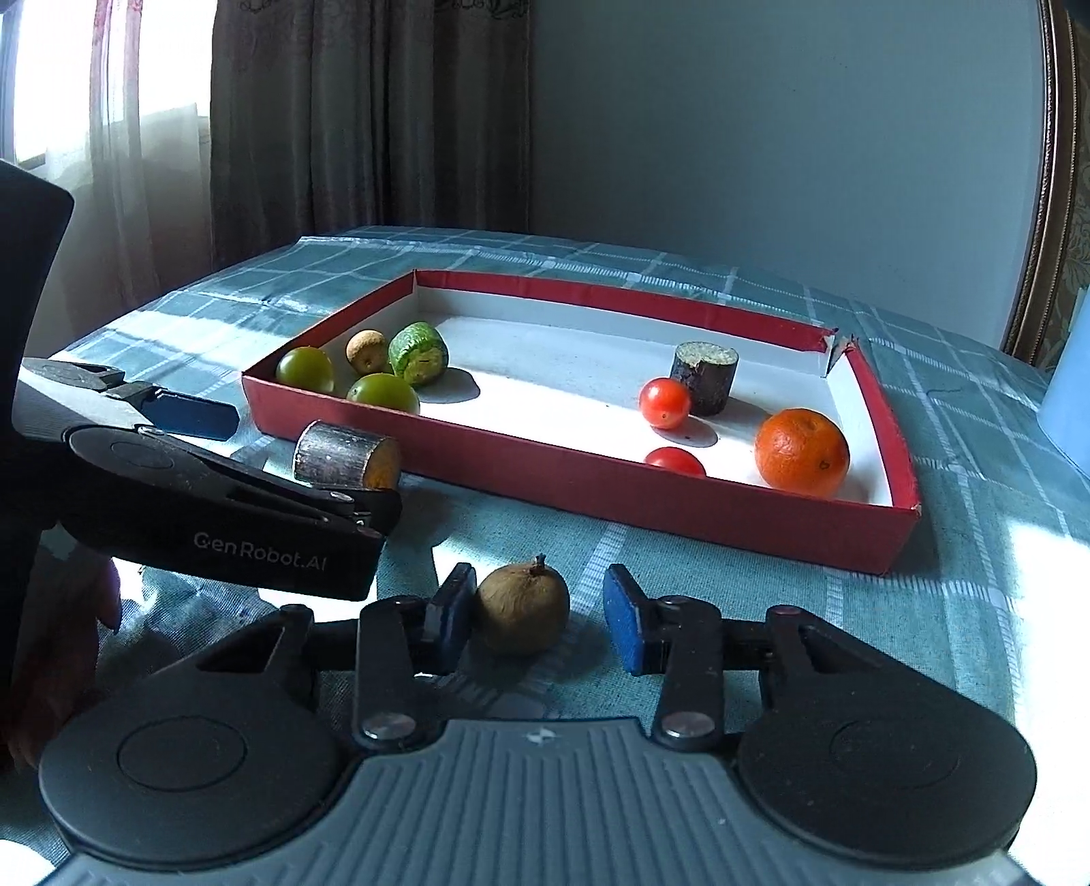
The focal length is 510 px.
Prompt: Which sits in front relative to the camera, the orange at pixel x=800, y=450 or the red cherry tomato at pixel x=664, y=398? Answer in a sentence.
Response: The nearer one is the orange.

